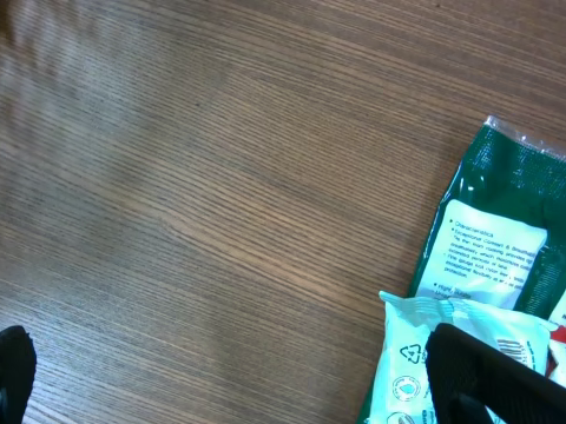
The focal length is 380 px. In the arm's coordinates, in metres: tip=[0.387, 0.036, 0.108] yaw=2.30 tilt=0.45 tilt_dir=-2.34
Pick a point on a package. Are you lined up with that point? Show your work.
Package: pixel (513, 331)
Going straight down, the gripper lands at: (239, 272)
Offset right in the image ≈ 0.134 m
Offset up in the image ≈ -0.023 m
Image right, in the arm's axes = (cos(yaw), sin(yaw)) = (cos(2.30), sin(2.30)) = (-0.666, 0.746)
Image up, in the arm's axes = (-sin(yaw), cos(yaw)) = (-0.746, -0.666)
Move = offset right · image right + offset up · image up = 0.134 · (-0.666, 0.746) + (-0.023) · (-0.746, -0.666) = (-0.072, 0.115) m
New position = tip + move = (0.387, 0.036) + (-0.072, 0.115) = (0.315, 0.151) m
Length of the move = √((-0.072)² + 0.115²) = 0.136 m
Lined up (within 0.02 m)? 0.136 ≥ 0.02, so no
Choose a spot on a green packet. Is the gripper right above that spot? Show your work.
Green packet: pixel (517, 257)
Going straight down, the gripper lands at: (239, 272)
Offset right in the image ≈ 0.145 m
Offset up in the image ≈ 0.011 m
Image right, in the arm's axes = (cos(yaw), sin(yaw)) = (cos(2.30), sin(2.30)) = (-0.666, 0.746)
Image up, in the arm's axes = (-sin(yaw), cos(yaw)) = (-0.746, -0.666)
Move = offset right · image right + offset up · image up = 0.145 · (-0.666, 0.746) + 0.011 · (-0.746, -0.666) = (-0.105, 0.101) m
New position = tip + move = (0.387, 0.036) + (-0.105, 0.101) = (0.282, 0.137) m
Length of the move = √((-0.105)² + 0.101²) = 0.146 m
Lined up (within 0.02 m)? 0.146 ≥ 0.02, so no
